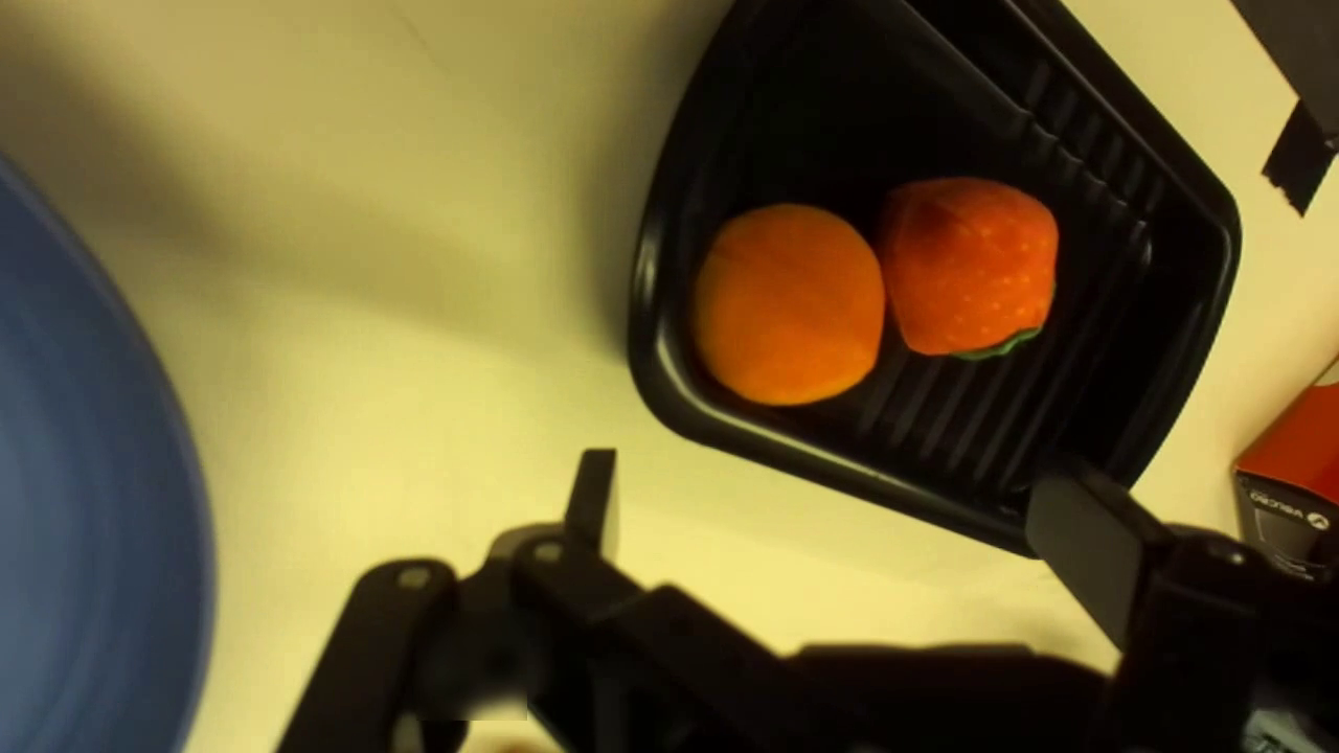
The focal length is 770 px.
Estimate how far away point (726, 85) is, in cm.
17.9
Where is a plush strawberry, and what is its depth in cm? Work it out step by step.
Location: (973, 266)
Endpoints: (957, 176), (983, 351)
Size in pixels = √((983 − 957)² + (351 − 176)²) = 177 px
Physical size ≈ 5.1 cm
Depth = focal length × physical size / size in pixels = 770 × 5.1 / 177 = 22.2 cm
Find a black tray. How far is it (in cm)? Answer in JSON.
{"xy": [1004, 418], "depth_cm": 30.2}
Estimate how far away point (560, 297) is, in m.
0.207
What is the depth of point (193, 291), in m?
0.168
